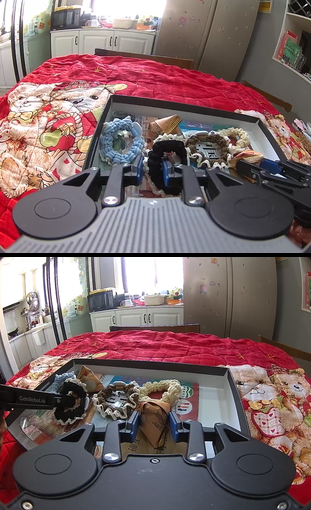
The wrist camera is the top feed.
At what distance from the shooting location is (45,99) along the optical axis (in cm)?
23.6

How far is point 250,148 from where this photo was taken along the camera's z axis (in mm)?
229

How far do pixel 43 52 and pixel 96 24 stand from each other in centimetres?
83.3

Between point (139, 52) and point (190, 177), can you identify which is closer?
point (190, 177)

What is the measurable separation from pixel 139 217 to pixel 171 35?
1.330 metres

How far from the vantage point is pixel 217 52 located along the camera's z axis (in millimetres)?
1175

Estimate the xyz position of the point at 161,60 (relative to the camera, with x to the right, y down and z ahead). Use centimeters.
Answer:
(3.5, -28.6, 61.5)

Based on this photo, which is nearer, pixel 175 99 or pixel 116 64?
pixel 175 99

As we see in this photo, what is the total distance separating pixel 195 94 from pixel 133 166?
0.305 meters

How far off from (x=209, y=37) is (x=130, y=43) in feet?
2.794

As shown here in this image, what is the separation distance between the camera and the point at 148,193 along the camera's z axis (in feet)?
0.471

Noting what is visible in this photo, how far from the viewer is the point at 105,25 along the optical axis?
1.388m

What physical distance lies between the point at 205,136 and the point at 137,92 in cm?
17.3

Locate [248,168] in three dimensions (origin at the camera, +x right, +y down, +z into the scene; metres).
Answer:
(0.124, 0.059, 0.156)

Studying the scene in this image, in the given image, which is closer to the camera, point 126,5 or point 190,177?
point 190,177

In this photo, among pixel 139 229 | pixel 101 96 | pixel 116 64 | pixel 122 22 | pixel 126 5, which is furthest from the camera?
pixel 126 5

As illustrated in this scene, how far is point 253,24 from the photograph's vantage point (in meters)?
0.928

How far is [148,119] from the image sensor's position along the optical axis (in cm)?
23.6

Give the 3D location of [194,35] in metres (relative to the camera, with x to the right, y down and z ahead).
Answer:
(0.360, -0.792, 1.082)

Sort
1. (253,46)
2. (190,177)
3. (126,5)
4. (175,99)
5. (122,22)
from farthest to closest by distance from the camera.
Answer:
1. (126,5)
2. (122,22)
3. (253,46)
4. (175,99)
5. (190,177)

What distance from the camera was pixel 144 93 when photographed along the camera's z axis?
1.027 ft

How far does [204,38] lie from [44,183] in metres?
1.416

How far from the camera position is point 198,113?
0.249m
